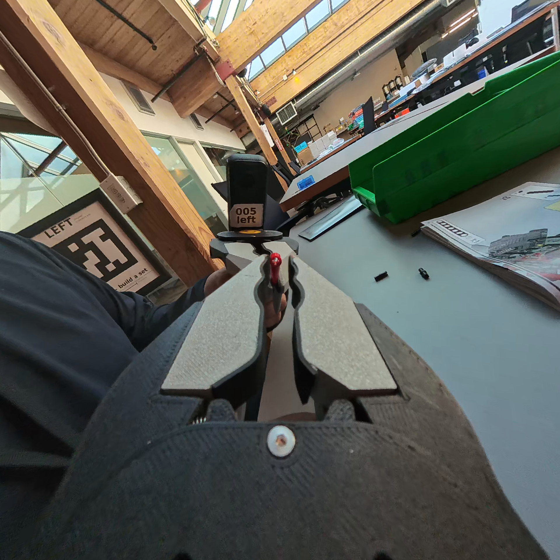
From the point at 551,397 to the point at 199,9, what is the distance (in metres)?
5.895

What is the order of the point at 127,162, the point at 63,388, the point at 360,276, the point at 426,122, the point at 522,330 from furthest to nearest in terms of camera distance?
1. the point at 127,162
2. the point at 426,122
3. the point at 360,276
4. the point at 63,388
5. the point at 522,330

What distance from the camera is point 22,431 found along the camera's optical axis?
18.2 centimetres

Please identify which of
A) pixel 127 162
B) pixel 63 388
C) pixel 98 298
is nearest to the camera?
pixel 63 388

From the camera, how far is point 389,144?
49.6 cm

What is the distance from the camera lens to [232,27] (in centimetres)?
423.5

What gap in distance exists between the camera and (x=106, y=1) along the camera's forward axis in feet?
8.958

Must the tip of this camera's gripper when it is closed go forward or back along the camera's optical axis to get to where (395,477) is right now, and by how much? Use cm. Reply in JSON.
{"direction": "back", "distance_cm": 10.8}

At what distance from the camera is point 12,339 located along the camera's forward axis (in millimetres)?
209

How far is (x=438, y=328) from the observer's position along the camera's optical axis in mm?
191

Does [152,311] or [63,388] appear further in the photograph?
[152,311]

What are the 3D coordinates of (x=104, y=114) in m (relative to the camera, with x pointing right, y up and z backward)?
(-0.574, 0.540, -0.768)

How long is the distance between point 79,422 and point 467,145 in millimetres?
549

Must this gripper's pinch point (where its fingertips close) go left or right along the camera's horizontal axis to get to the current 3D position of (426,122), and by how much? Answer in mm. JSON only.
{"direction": "right", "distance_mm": 297}

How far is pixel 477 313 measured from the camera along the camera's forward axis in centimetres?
18.4

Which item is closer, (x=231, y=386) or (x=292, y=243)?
(x=231, y=386)

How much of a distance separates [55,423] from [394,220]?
47.1 centimetres

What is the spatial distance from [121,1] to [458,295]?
472.5 centimetres

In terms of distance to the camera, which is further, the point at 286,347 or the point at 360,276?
the point at 360,276

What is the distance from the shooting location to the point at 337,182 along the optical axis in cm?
71.5

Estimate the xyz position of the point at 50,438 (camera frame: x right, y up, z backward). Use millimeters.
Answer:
(-185, -128, -190)

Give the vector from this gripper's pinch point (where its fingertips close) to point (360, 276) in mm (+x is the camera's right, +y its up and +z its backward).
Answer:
(109, -10, -165)

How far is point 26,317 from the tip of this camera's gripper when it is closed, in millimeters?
264

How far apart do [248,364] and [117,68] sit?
5200 mm

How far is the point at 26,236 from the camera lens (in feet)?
1.996

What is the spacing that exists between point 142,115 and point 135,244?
418.7cm

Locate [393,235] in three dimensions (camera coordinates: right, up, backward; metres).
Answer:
(0.175, 0.069, -0.363)
